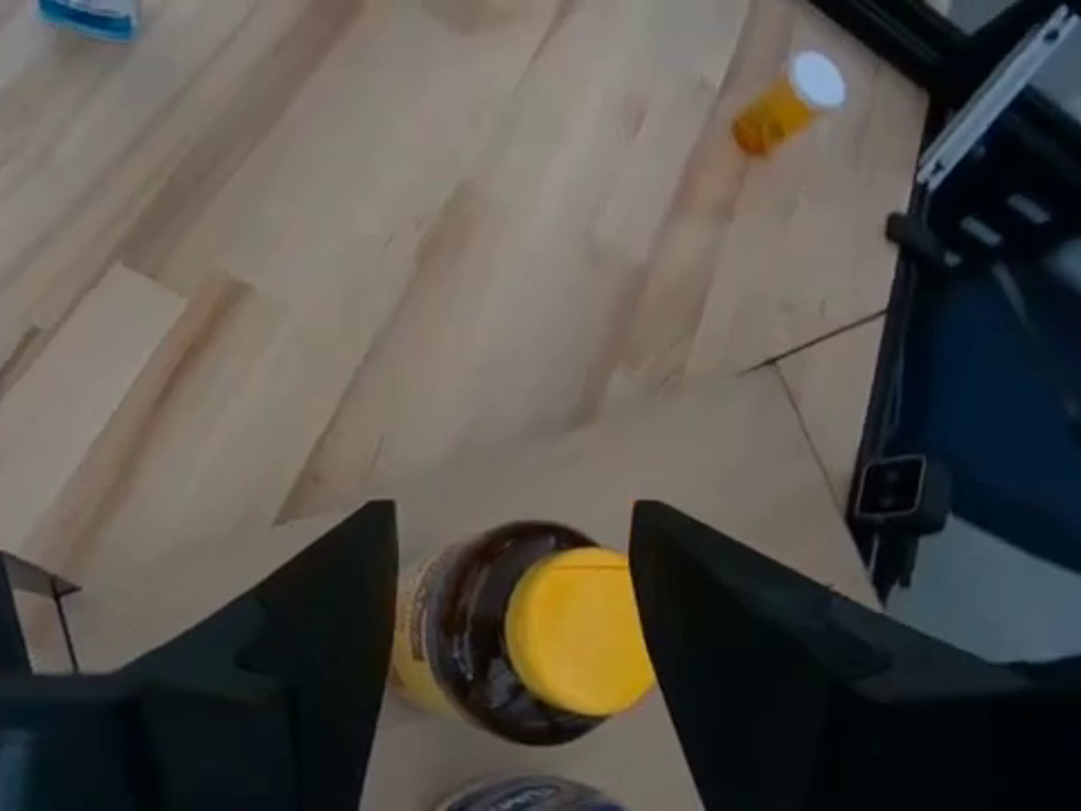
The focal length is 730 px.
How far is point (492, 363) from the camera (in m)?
0.430
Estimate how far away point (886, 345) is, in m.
0.553
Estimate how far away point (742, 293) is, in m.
0.516
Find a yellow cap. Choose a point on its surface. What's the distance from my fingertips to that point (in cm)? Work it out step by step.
Where the fingertips would meet: at (520, 539), depth ≈ 11.0 cm
Yellow cap: at (575, 634), depth ≈ 20.6 cm
Ahead = object depth − fingertip depth = 20.6 − 11.0 = 9.6 cm
Right of the fingertips ≈ 2.4 cm
Down from the fingertips ≈ 4.4 cm
Total distance = √(ahead² + right² + down²) = √(9.6² + 2.4² + 4.4²) = 10.8 cm
